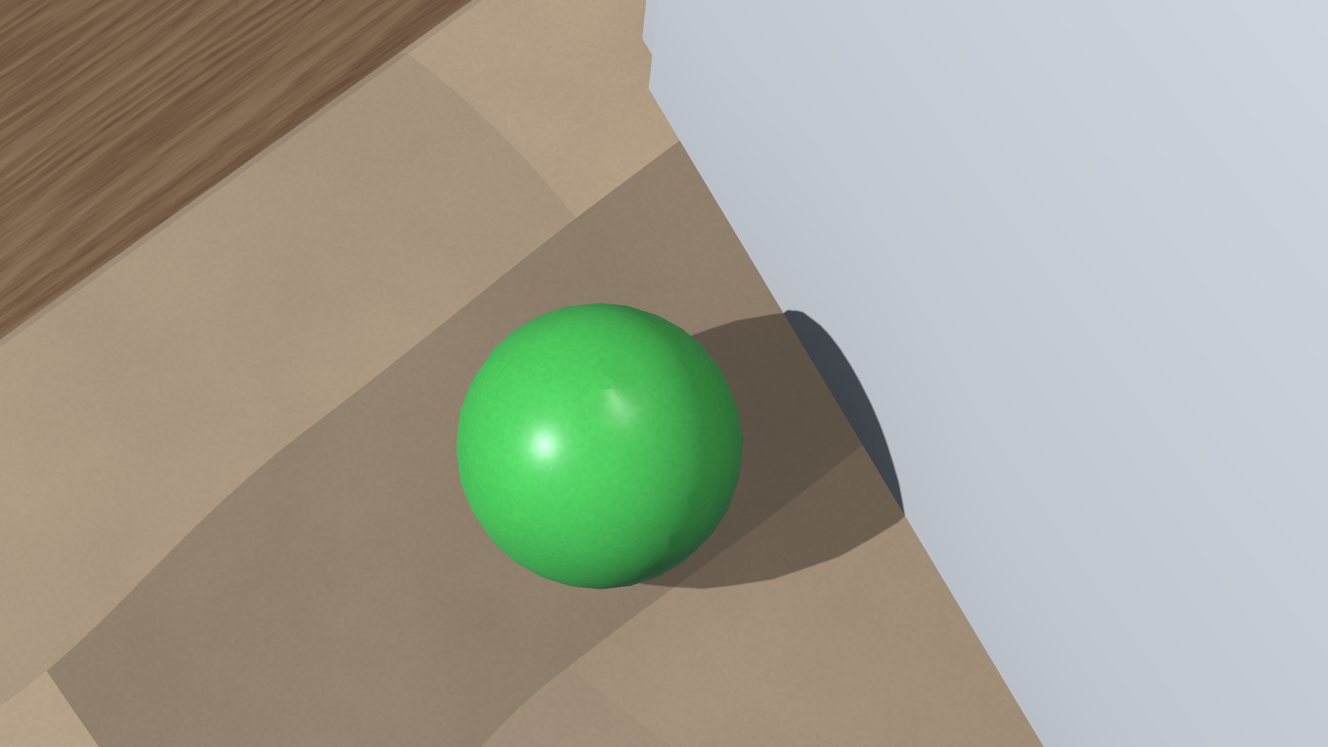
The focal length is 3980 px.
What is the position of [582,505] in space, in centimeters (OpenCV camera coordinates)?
(-1.2, 1.9, 57.6)

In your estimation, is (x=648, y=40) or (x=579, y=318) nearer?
(x=579, y=318)

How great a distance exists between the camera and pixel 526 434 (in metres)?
0.576

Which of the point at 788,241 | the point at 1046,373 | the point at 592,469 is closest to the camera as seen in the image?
the point at 1046,373

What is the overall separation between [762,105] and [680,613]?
79 mm

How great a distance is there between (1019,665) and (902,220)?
77 mm

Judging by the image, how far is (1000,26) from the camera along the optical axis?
1.629 ft

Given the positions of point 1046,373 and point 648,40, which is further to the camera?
point 648,40

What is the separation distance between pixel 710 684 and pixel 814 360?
2.25 inches

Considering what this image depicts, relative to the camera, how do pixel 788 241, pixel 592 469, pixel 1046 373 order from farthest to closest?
pixel 788 241 → pixel 592 469 → pixel 1046 373

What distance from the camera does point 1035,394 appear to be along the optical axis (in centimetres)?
54.0

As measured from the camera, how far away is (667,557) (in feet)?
1.922

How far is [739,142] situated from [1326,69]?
0.205 m

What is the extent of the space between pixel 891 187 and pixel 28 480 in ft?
0.478

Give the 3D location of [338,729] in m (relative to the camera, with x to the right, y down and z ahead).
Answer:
(-0.049, 0.053, 0.596)

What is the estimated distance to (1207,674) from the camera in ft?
1.721

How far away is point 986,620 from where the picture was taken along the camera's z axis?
0.601 meters

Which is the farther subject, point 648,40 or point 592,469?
point 648,40

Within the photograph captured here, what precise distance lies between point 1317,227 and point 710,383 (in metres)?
0.164

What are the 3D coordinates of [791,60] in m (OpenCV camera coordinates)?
(0.018, -0.045, 0.576)

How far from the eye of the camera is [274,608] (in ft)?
1.981

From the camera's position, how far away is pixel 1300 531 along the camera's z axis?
476mm

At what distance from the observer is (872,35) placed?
540 mm
